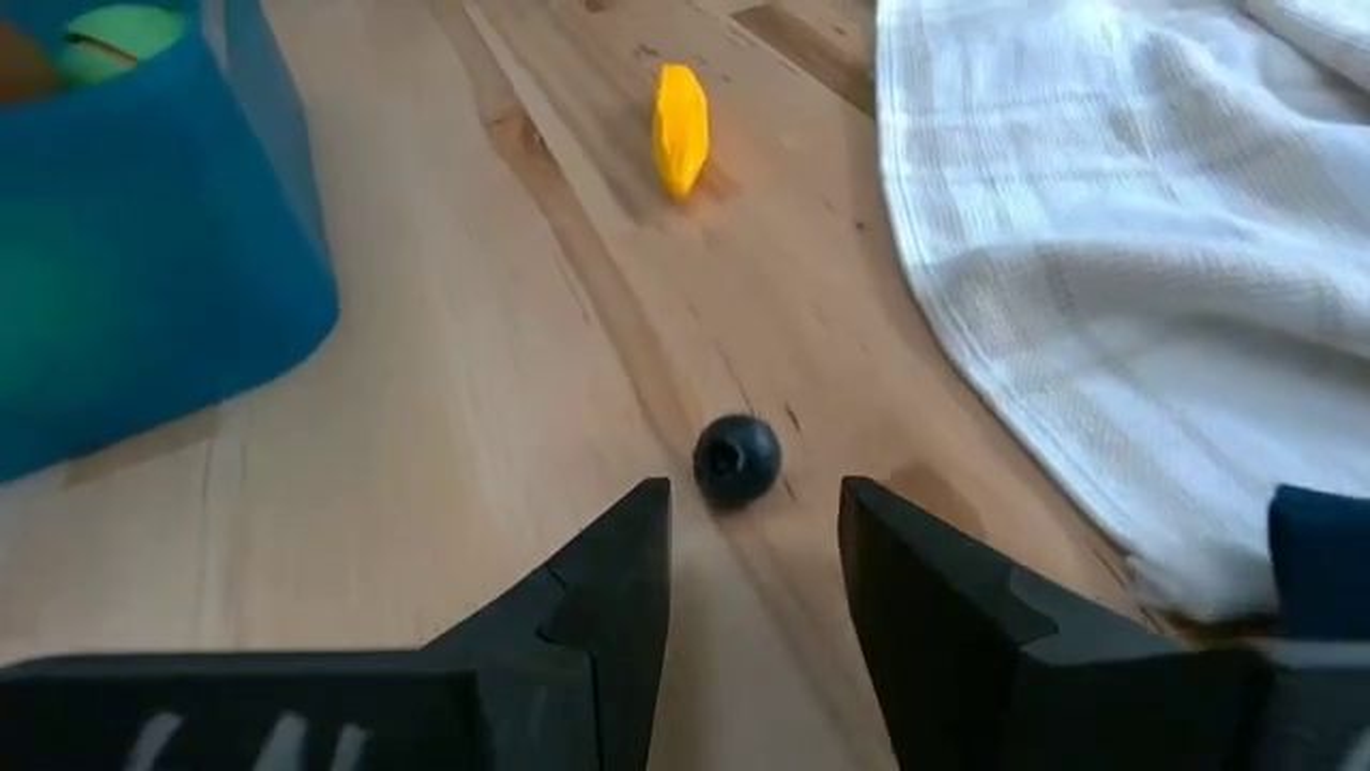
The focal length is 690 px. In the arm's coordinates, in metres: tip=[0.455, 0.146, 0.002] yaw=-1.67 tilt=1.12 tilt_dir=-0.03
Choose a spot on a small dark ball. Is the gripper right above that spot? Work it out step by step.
Small dark ball: pixel (739, 446)
Going straight down, the gripper lands at: (769, 538)
Offset right in the image ≈ -0.003 m
Offset up in the image ≈ 0.011 m
Image right, in the arm's axes = (cos(yaw), sin(yaw)) = (cos(-1.67), sin(-1.67)) = (-0.099, -0.995)
Image up, in the arm's axes = (-sin(yaw), cos(yaw)) = (0.995, -0.099)
Move = offset right * image right + offset up * image up = -0.003 * (-0.099, -0.995) + 0.011 * (0.995, -0.099) = (0.011, 0.002) m
Target = tip + move = (0.455, 0.146) + (0.011, 0.002) = (0.466, 0.148) m
Length of the move = sqrt(0.011^2 + 0.002^2) = 0.011 m
Lined up (within 0.02 m)? 0.011 < 0.02, so yes
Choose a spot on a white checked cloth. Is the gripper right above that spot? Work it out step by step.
White checked cloth: pixel (1124, 138)
Going straight down, the gripper lands at: (769, 538)
Offset right in the image ≈ 0.101 m
Offset up in the image ≈ 0.109 m
Image right, in the arm's axes = (cos(yaw), sin(yaw)) = (cos(-1.67), sin(-1.67)) = (-0.099, -0.995)
Image up, in the arm's axes = (-sin(yaw), cos(yaw)) = (0.995, -0.099)
Move = offset right * image right + offset up * image up = 0.101 * (-0.099, -0.995) + 0.109 * (0.995, -0.099) = (0.098, -0.111) m
Target = tip + move = (0.455, 0.146) + (0.098, -0.111) = (0.553, 0.035) m
Length of the move = sqrt(0.098^2 + (-0.111)^2) = 0.148 m
Lined up (within 0.02 m)? 0.148 >= 0.02, so no
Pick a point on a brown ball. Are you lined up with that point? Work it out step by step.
Brown ball: pixel (35, 65)
Going straight down, the gripper lands at: (769, 538)
Offset right in the image ≈ -0.165 m
Offset up in the image ≈ 0.110 m
Image right, in the arm's axes = (cos(yaw), sin(yaw)) = (cos(-1.67), sin(-1.67)) = (-0.099, -0.995)
Image up, in the arm's axes = (-sin(yaw), cos(yaw)) = (0.995, -0.099)
Move = offset right * image right + offset up * image up = -0.165 * (-0.099, -0.995) + 0.110 * (0.995, -0.099) = (0.126, 0.153) m
Target = tip + move = (0.455, 0.146) + (0.126, 0.153) = (0.581, 0.299) m
Length of the move = sqrt(0.126^2 + 0.153^2) = 0.198 m
Lined up (within 0.02 m)? 0.198 >= 0.02, so no
